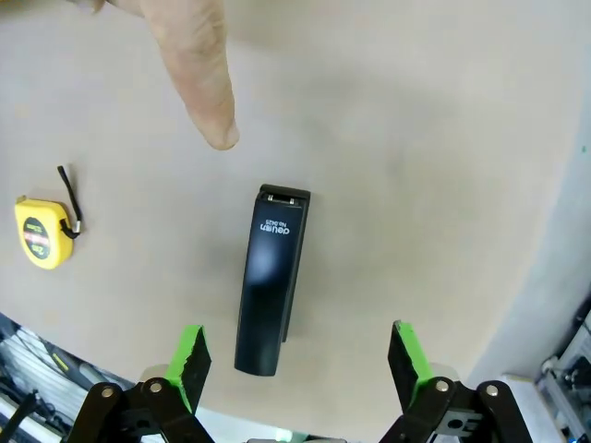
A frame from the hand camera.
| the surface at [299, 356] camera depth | 260 millimetres |
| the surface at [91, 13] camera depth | 180 millimetres |
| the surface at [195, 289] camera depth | 247 millimetres |
